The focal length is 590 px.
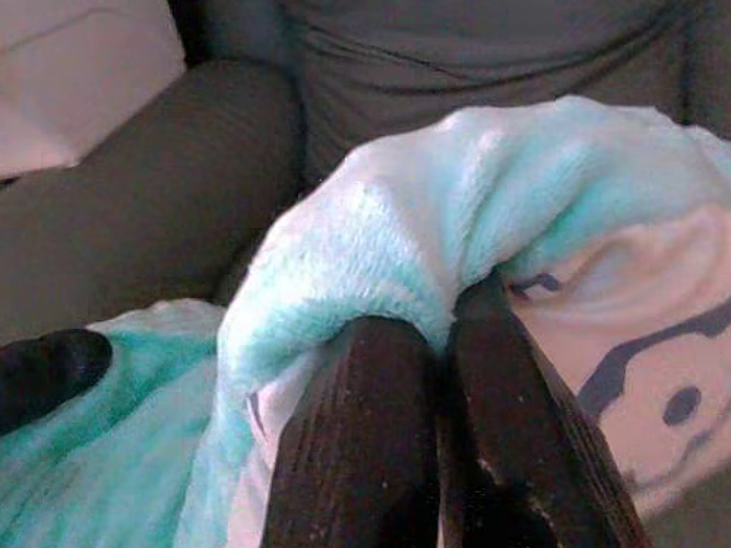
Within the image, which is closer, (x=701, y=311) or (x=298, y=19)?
(x=701, y=311)

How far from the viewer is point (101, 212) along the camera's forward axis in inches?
22.39

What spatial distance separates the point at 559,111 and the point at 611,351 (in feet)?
0.16

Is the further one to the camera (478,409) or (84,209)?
(84,209)

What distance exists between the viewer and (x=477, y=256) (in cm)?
9.3

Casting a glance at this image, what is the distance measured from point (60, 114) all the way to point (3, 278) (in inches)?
7.15

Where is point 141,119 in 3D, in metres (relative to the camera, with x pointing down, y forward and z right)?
(-0.183, 0.686, -0.264)

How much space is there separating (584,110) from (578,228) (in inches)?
1.09

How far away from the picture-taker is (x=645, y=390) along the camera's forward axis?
0.386 ft

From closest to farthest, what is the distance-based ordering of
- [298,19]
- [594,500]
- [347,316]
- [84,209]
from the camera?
[594,500]
[347,316]
[84,209]
[298,19]

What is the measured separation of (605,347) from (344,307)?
0.195 ft

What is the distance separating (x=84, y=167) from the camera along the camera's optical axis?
0.61 m

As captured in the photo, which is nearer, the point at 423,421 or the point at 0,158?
the point at 423,421

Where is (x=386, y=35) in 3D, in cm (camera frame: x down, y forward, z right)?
(-27.9, 67.5, 2.5)

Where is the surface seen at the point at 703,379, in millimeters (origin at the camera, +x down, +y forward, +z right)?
(22, 122, 70)

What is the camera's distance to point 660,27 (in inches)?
25.37

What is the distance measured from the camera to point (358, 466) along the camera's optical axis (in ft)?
0.20

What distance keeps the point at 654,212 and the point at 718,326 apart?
0.03 meters

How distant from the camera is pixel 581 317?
11.2 cm

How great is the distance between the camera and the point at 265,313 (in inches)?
3.46

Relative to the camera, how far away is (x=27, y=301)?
0.49 m

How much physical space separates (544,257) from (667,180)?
0.03 meters

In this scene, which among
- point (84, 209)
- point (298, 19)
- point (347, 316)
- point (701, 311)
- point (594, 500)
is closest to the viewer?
point (594, 500)
